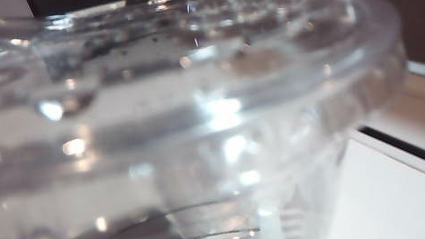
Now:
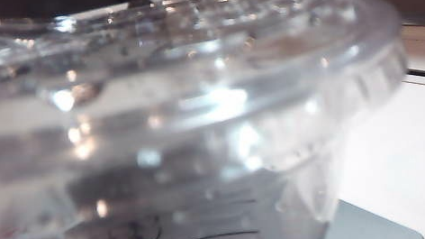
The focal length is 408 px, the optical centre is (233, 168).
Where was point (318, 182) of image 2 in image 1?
out of view
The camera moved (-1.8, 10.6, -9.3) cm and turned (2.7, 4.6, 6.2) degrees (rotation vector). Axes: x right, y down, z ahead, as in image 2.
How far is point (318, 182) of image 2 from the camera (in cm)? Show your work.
Same point in image 1: out of view, so can't triangulate
Depth by eye: about 34.3 cm
